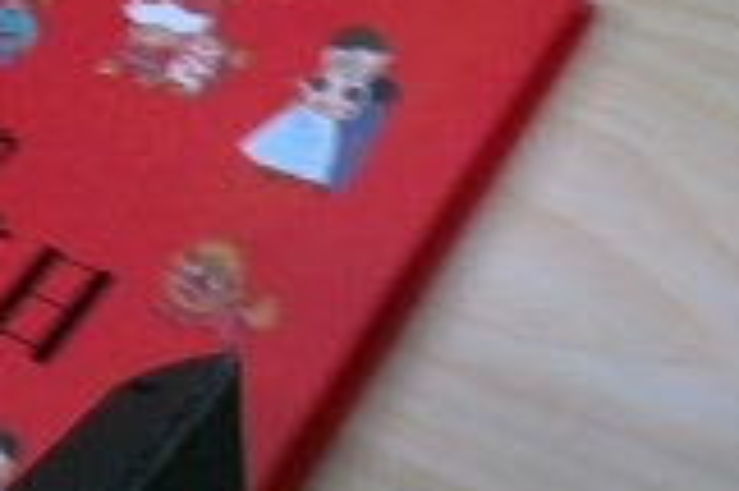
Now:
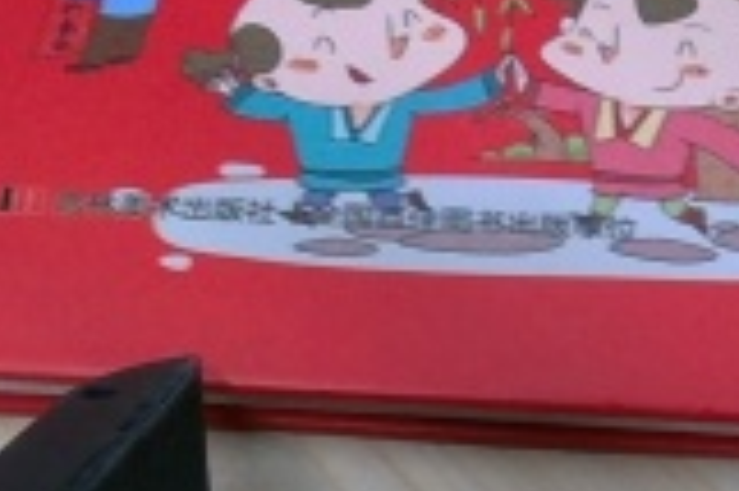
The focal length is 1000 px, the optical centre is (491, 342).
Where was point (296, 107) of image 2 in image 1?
out of view
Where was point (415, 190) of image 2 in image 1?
out of view
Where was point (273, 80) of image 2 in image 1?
out of view
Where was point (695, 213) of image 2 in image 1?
out of view
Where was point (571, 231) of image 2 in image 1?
out of view
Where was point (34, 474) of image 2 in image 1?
on the gripper
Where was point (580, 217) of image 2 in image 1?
out of view
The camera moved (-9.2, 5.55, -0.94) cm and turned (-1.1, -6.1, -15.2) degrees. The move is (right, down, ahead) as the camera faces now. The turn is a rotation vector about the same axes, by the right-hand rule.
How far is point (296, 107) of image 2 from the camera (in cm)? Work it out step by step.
Same point in image 1: out of view, so can't triangulate
Depth ≈ 11.2 cm
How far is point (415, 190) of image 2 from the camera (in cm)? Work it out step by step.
Same point in image 1: out of view, so can't triangulate
Depth ≈ 10.5 cm
